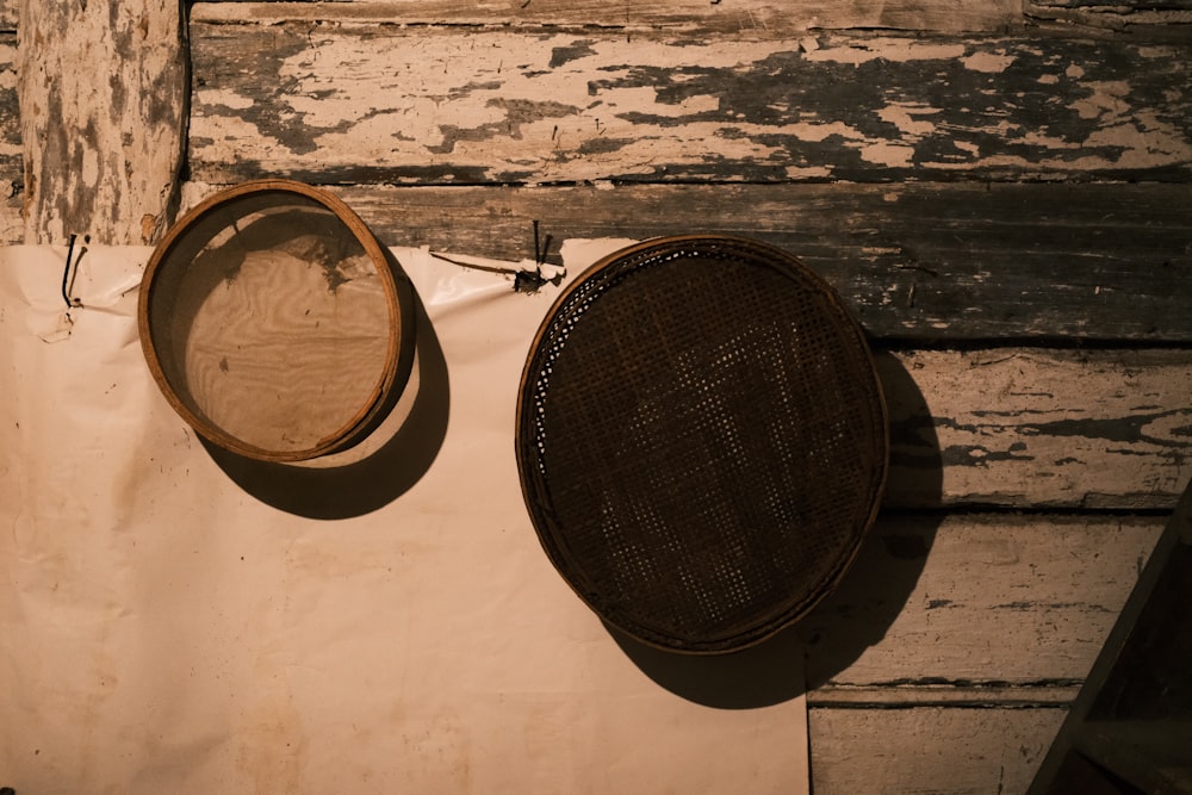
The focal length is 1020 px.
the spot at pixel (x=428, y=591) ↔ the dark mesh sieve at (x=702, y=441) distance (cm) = 33.9
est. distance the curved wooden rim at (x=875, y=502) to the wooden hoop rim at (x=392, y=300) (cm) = 49.5
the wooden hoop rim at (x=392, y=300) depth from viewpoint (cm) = 96.8
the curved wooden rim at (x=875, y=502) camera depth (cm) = 95.9
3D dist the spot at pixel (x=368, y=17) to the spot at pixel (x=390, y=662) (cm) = 67.5
